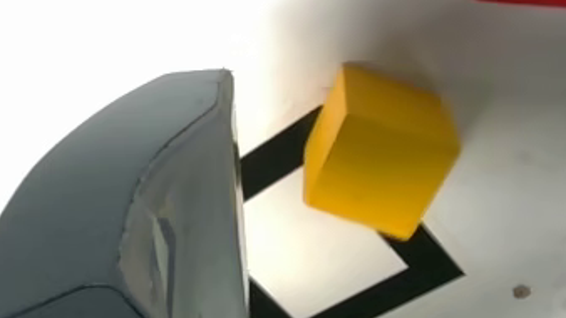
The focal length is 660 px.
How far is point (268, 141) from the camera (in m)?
0.265
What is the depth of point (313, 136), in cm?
25.3
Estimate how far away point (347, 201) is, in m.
0.227
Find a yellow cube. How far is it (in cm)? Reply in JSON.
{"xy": [384, 146], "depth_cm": 21.4}
